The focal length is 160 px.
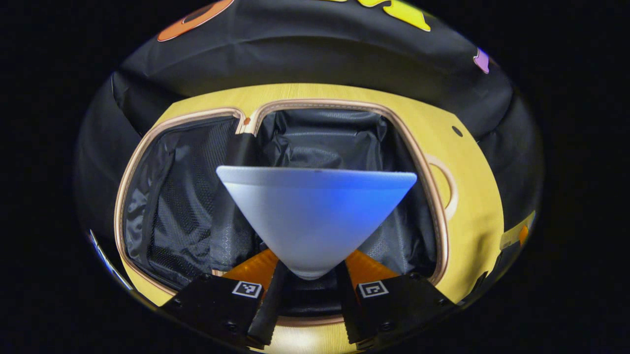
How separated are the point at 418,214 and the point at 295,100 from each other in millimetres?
241

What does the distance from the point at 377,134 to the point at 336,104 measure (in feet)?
0.307

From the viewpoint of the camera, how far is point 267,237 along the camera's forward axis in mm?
71

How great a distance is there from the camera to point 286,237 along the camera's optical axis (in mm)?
68

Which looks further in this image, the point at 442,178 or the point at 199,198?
the point at 442,178

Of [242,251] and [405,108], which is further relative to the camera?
[405,108]

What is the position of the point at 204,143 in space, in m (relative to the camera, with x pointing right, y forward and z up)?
(-0.157, 0.180, 0.058)

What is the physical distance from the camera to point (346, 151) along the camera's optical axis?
24.2 centimetres

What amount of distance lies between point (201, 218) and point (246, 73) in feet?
1.320

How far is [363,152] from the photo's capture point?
0.799 feet

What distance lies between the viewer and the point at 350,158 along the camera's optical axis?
0.779 ft

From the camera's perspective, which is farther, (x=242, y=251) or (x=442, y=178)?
(x=442, y=178)

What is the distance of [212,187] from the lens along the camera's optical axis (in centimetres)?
15.6

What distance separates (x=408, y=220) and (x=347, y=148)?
15.4 centimetres

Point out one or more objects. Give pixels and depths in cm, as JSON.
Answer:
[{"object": "open suitcase", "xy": [433, 196], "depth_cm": 13.6}, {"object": "pale blue squeeze tube", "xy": [315, 216], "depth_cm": 5.7}]

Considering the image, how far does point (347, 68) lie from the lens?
31.1 centimetres

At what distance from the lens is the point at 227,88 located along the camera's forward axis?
1.084 ft

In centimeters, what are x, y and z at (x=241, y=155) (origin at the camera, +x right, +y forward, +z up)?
(-7.6, 15.0, 2.9)
